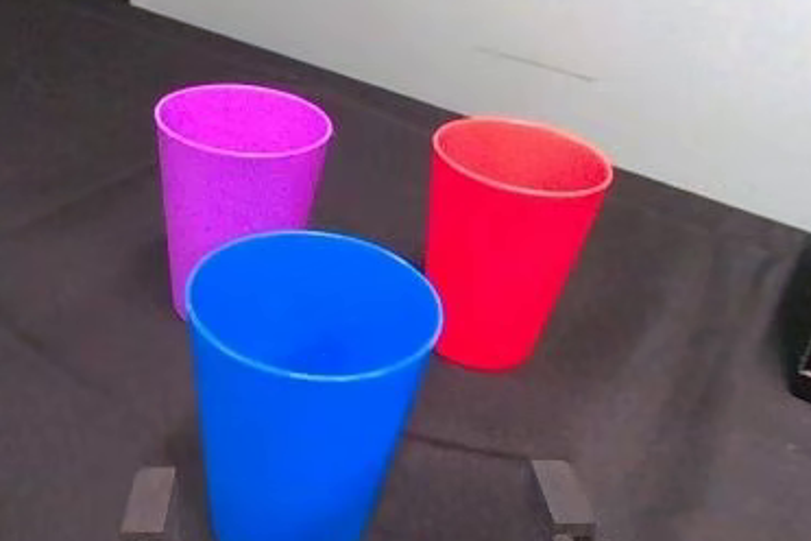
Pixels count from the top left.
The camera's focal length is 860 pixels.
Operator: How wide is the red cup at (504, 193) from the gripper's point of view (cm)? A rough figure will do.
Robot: To fit around the red cup at (504, 193), the fingers should spread 5 cm.
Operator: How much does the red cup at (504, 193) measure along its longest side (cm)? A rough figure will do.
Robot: The longest measurement of the red cup at (504, 193) is around 9 cm.
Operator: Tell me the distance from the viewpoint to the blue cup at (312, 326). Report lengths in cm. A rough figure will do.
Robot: Measured from the camera, the blue cup at (312, 326) is 25 cm away.
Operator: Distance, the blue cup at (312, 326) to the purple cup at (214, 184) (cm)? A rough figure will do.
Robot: distance from the blue cup at (312, 326) to the purple cup at (214, 184) is roughly 7 cm
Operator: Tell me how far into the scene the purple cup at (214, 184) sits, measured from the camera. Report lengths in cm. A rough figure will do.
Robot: The purple cup at (214, 184) sits 29 cm from the camera.
